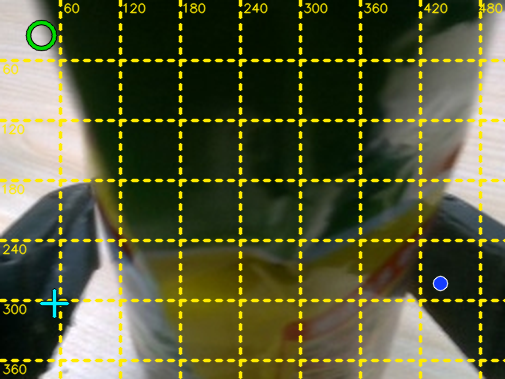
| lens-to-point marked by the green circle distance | 14.4 inches |
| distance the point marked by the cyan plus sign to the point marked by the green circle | 15.0 inches |
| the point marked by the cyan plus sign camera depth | 2.7 inches |
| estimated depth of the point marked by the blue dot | 3.4 inches |
